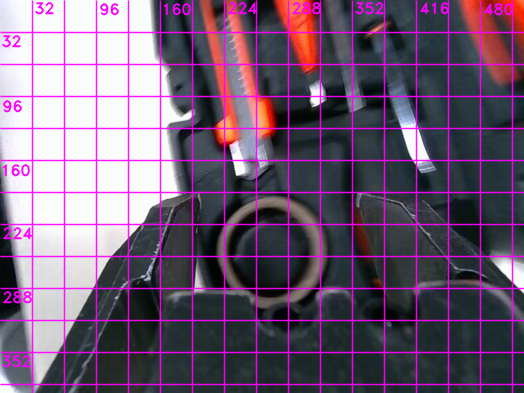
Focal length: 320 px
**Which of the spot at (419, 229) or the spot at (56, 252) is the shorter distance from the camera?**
spot at (419, 229)

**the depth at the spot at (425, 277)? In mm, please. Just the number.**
70

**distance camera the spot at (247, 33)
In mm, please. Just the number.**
154

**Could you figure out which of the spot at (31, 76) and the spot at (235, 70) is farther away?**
spot at (31, 76)

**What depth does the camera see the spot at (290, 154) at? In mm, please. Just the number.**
149

